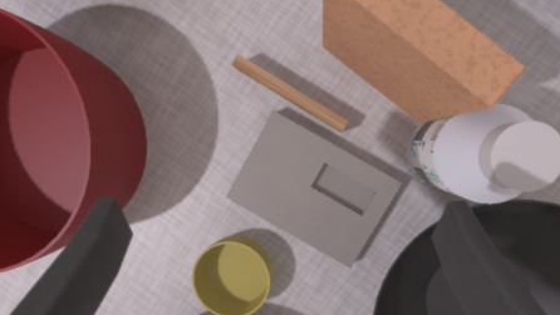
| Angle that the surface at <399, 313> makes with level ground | 42 degrees |
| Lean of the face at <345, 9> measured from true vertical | 0 degrees |
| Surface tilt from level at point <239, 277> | 0 degrees |
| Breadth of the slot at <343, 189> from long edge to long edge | 2 cm |
